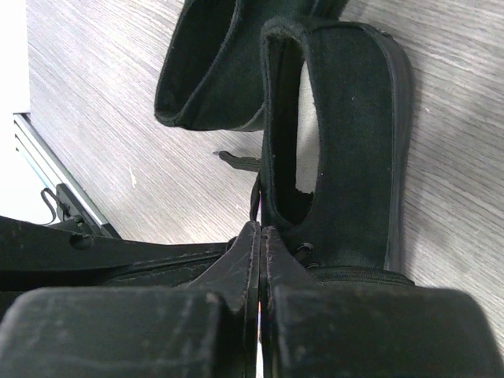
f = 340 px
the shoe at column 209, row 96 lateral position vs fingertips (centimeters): 3 left
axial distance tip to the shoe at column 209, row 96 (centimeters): 8
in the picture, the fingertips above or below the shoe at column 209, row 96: below
